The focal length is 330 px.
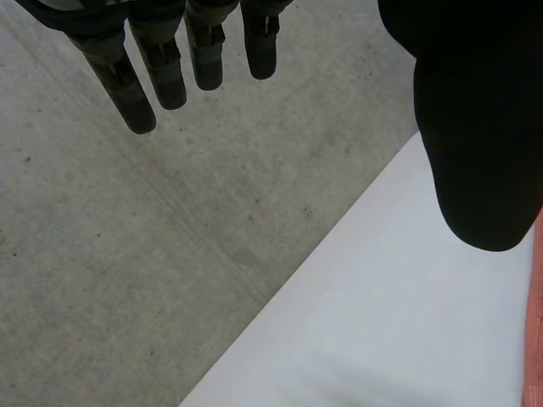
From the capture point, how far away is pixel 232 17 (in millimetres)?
774

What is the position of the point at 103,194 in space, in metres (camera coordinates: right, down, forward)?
(-0.305, -0.021, 0.600)

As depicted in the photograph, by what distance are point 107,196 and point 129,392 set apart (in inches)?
13.45

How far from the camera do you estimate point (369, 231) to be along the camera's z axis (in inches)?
23.86

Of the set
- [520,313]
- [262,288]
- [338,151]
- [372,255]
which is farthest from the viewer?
[338,151]

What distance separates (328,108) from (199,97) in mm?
325

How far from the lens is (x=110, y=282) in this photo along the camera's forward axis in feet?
1.900

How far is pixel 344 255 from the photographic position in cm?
59.9

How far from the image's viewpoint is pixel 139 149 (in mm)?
639

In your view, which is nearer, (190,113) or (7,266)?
(7,266)

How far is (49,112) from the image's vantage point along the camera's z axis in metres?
0.588

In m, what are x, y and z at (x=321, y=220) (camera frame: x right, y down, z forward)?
(0.115, 0.032, 0.774)

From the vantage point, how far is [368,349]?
35.4cm

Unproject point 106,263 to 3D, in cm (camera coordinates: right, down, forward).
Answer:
(-29.1, 10.0, 58.1)

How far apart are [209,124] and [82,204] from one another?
0.290m

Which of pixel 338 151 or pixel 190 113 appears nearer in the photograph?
pixel 190 113

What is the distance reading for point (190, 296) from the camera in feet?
2.062

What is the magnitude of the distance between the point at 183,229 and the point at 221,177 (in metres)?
0.133

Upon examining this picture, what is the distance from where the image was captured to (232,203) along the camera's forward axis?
2.275 ft

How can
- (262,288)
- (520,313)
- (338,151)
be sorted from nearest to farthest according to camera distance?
1. (520,313)
2. (262,288)
3. (338,151)

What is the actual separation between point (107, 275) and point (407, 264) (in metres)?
0.489

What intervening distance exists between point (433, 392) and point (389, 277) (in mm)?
182

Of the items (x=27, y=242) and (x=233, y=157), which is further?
(x=233, y=157)
